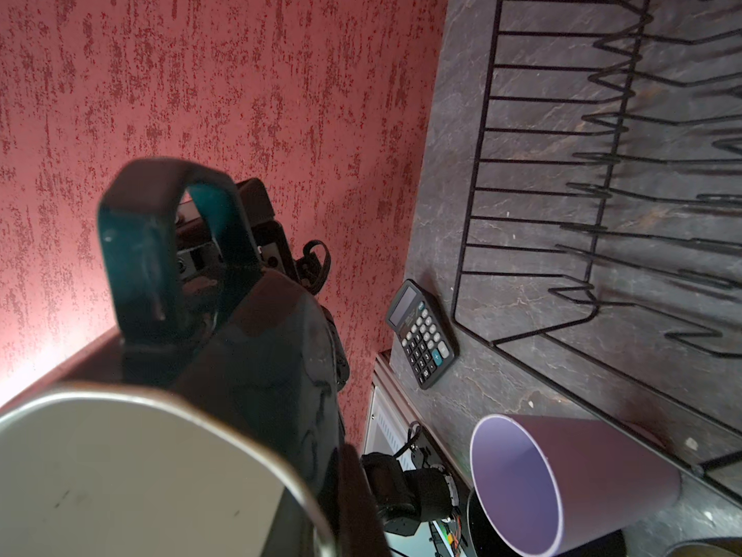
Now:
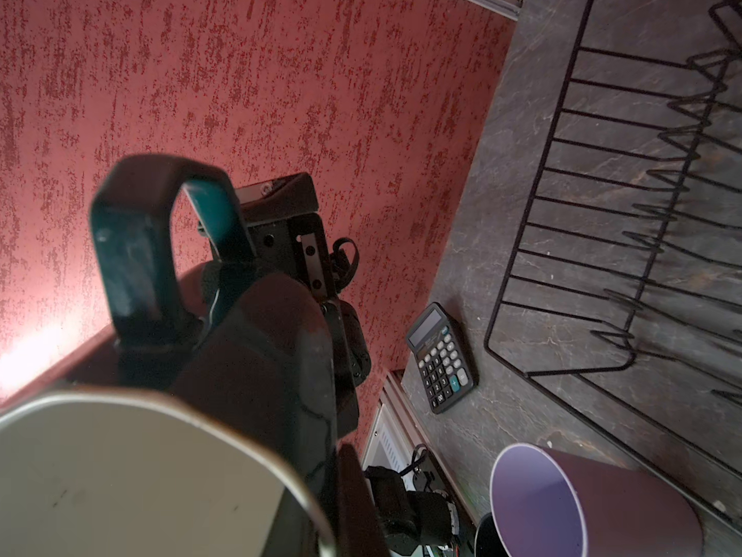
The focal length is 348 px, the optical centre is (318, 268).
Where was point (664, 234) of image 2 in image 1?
[611, 178]
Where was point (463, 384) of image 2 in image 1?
[445, 357]
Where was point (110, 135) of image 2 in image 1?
[48, 162]
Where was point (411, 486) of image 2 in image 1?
[409, 465]
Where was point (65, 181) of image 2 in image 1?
[10, 218]
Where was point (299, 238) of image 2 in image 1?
moved
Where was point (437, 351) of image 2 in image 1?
[417, 328]
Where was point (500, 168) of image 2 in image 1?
[454, 133]
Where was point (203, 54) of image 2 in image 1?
[133, 61]
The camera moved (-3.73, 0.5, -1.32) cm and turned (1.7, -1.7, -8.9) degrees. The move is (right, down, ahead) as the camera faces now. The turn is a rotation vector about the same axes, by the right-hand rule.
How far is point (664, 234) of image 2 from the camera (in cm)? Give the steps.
Match in image 1: (611, 178)
Lens distortion: small
Corrected for the turn = (611, 178) rotated by (-1.7, 1.7, 8.9) degrees = (637, 235)
Shift in x = 637 - 664 = -27 px
Pixels from centre = 637 - 318 = 319 px
Depth = (focal length · move right - pixels from centre · move ahead) / shift = (348 · (-3.73) - 319 · (-1.32)) / (-27) = (-1298.04 - (-421.08)) / (-27) = -876.96 / (-27) = 32.5 cm
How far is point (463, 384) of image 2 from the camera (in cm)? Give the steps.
Match in image 1: (445, 357)
Lens distortion: small, but non-square pixels can throw off triangulation
Depth ≈ 53.4 cm
